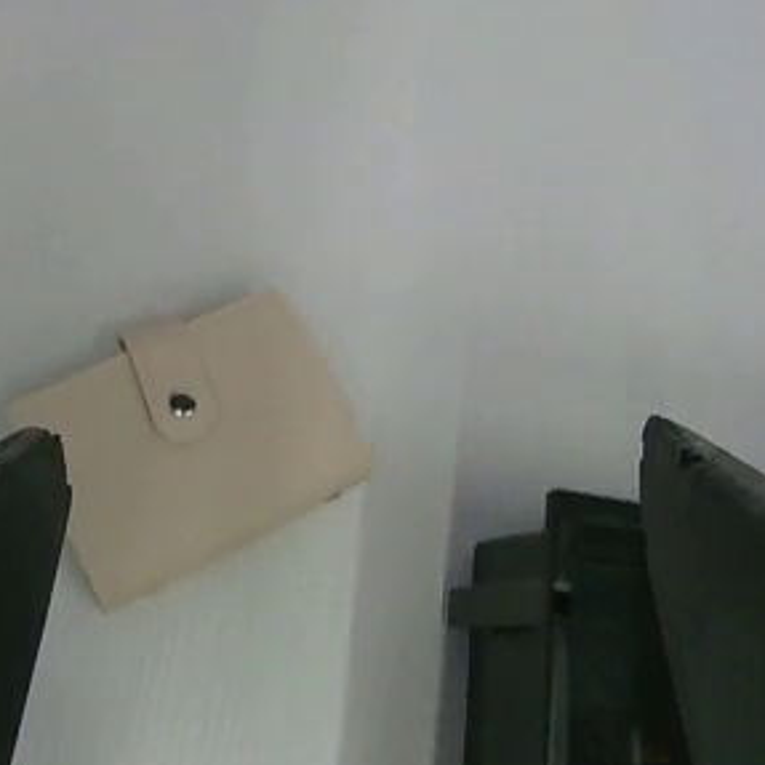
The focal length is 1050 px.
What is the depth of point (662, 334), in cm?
44.5
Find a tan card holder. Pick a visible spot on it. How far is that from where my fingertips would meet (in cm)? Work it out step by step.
Where the fingertips would meet: at (348, 450), depth ≈ 14.9 cm
Tan card holder: at (211, 433), depth ≈ 35.7 cm
Ahead = object depth - fingertip depth = 35.7 - 14.9 = 20.8 cm
Right of the fingertips ≈ -4.5 cm
Down from the fingertips ≈ 2.1 cm
Distance = sqrt(ahead^2 + right^2 + down^2) = sqrt(20.8^2 + (-4.5)^2 + 2.1^2) = 21.4 cm
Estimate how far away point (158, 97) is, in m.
0.403
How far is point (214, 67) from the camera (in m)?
0.414
